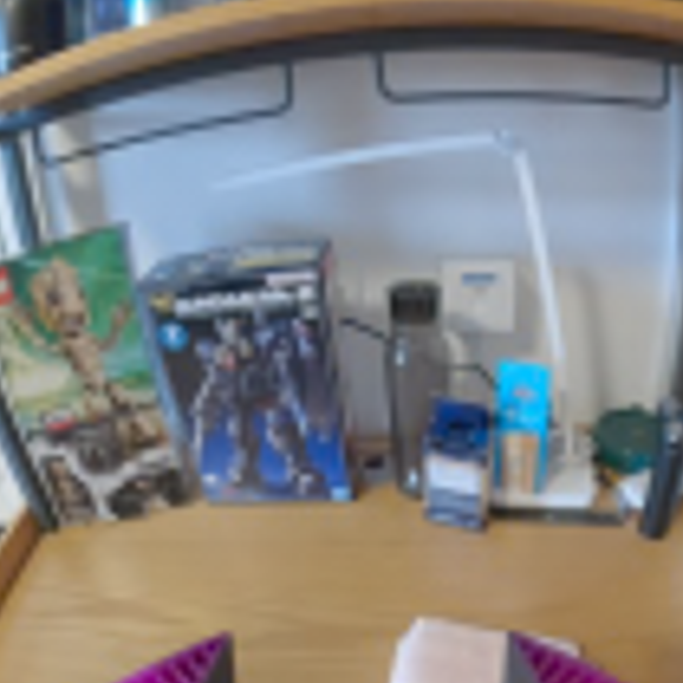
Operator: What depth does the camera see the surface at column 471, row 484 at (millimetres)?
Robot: About 576 mm.
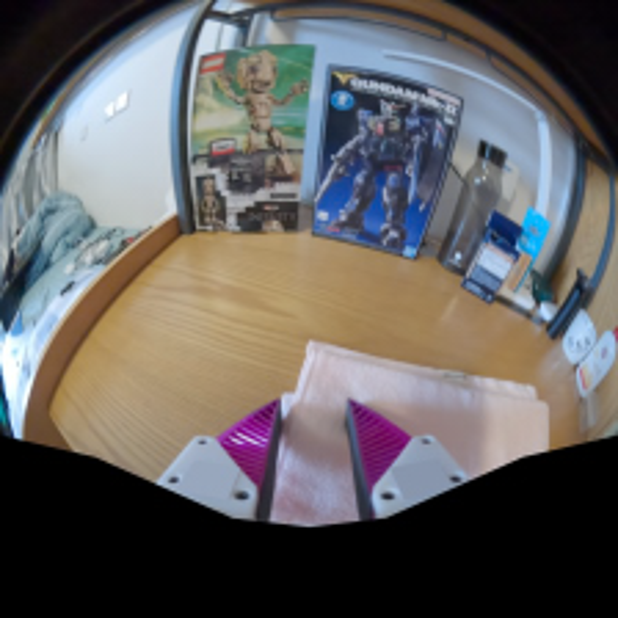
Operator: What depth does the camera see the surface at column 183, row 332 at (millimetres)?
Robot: About 249 mm.
